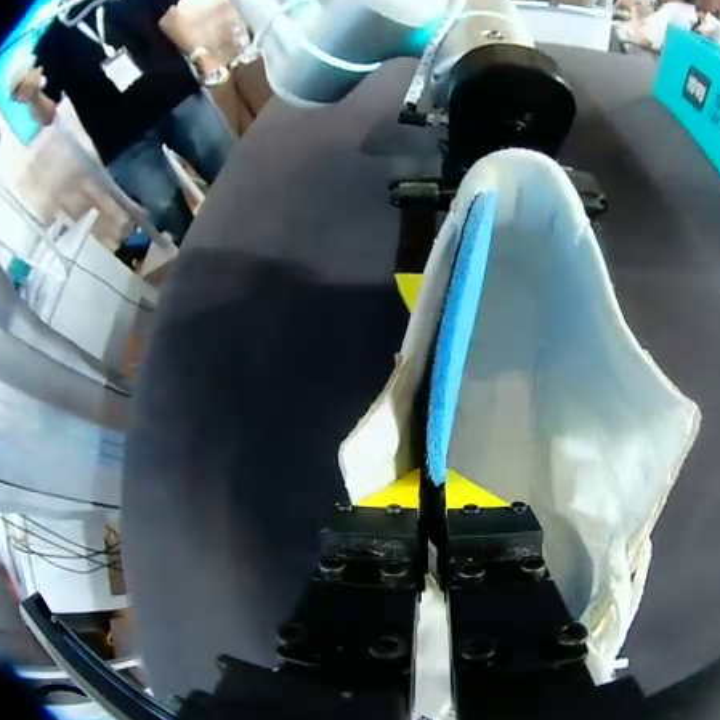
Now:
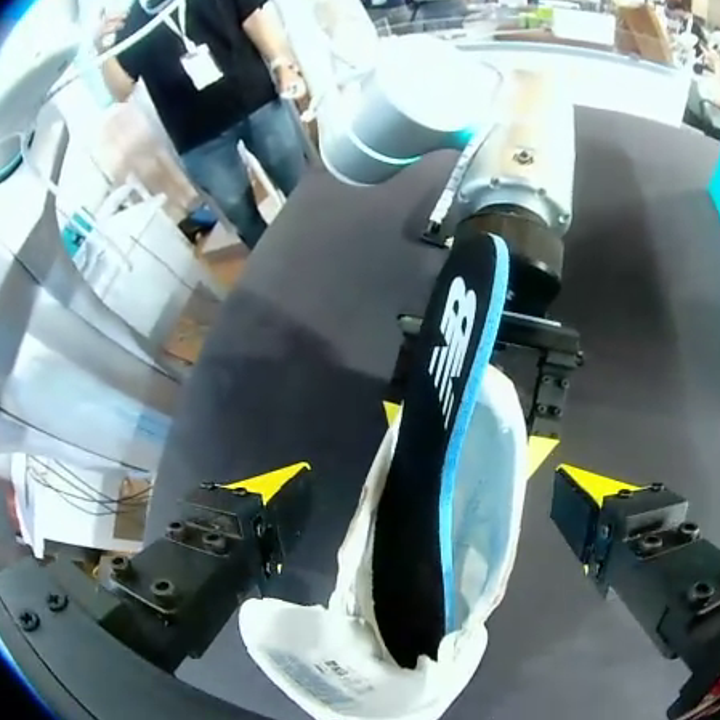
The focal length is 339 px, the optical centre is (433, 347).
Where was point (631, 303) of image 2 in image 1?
[617, 179]
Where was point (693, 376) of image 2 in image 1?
[697, 236]
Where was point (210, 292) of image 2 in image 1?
[155, 304]
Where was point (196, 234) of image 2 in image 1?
[132, 261]
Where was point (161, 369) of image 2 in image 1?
[115, 388]
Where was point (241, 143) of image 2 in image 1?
[165, 145]
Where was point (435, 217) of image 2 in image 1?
[409, 99]
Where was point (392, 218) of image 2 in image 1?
[347, 143]
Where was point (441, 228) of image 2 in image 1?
[418, 107]
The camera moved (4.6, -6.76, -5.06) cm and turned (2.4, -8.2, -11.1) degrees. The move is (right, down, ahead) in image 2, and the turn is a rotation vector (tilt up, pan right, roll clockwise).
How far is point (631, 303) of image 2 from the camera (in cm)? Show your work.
Match in image 1: (617, 179)
Lens distortion: too large to triangulate
Depth by eye ≈ 28.7 cm
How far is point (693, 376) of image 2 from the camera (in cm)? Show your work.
Match in image 1: (697, 236)
Lens distortion: too large to triangulate
Depth by eye ≈ 24.3 cm
